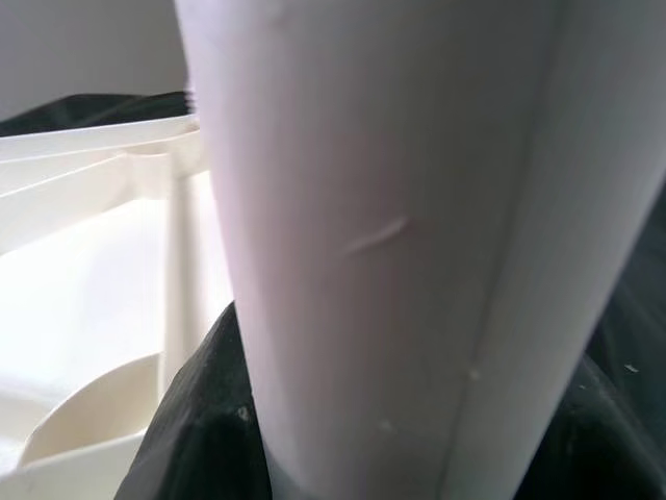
distant one of the spot at pixel <245, 399>, the spot at pixel <142, 174>: the spot at pixel <142, 174>
lens-to-spot at pixel <562, 78> distance: 0.04m
the spot at pixel <510, 186> depth: 0.05m
the spot at pixel <449, 26> z-depth: 0.04m
